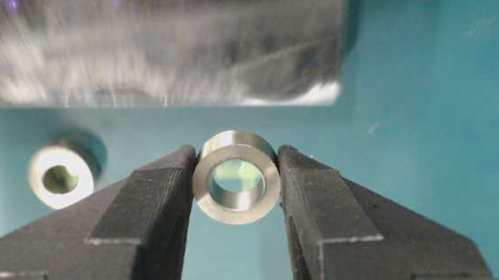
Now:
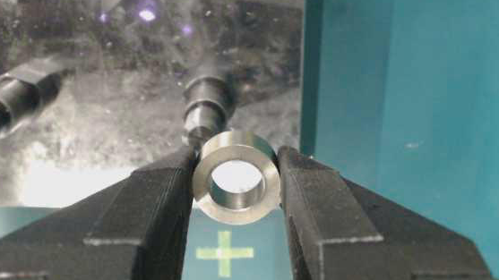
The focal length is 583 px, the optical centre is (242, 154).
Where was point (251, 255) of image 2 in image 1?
hidden
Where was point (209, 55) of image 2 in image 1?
out of view
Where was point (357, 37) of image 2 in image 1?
out of view
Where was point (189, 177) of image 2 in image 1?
on the gripper
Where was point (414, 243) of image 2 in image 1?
on the gripper
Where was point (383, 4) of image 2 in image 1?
out of view
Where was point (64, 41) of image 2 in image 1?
out of view
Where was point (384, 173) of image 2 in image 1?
[441, 66]
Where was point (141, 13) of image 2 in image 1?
out of view
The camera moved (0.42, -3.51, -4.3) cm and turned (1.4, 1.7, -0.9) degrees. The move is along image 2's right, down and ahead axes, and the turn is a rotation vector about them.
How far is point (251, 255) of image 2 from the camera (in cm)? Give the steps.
Same point in image 1: hidden, so can't triangulate
Estimated depth ≈ 28.0 cm
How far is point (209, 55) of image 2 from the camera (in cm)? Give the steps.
Same point in image 1: out of view, so can't triangulate
Estimated depth ≈ 22.0 cm
